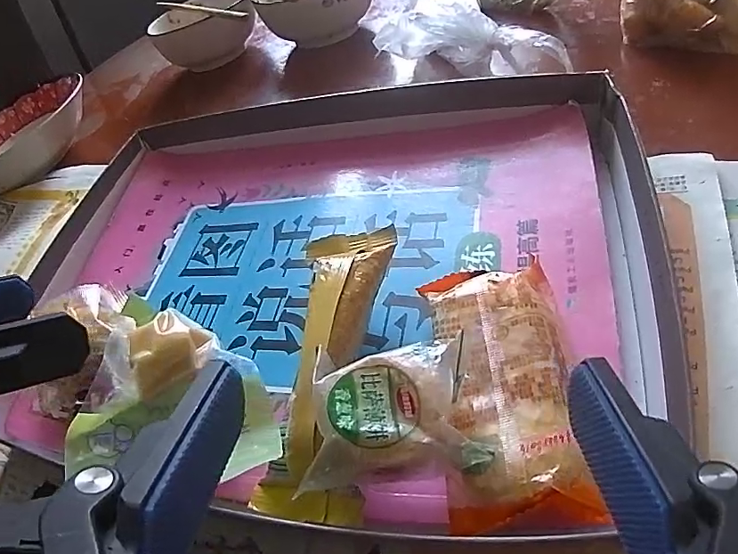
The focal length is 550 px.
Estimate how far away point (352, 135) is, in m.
0.316
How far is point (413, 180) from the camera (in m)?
0.278
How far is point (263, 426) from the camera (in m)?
0.164
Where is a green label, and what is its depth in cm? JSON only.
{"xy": [373, 406], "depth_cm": 14.3}
